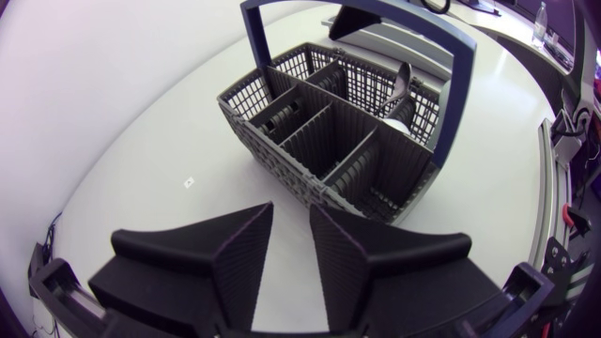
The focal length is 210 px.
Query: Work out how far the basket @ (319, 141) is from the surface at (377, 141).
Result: 0.064 m
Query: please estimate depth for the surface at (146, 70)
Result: 0.473 m
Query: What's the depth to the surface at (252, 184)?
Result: 0.291 m
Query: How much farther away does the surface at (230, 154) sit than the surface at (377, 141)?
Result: 0.146 m
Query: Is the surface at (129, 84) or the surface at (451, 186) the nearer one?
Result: The surface at (451, 186)
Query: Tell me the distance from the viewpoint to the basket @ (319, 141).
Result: 0.228 m
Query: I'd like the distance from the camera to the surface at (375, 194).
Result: 0.235 m
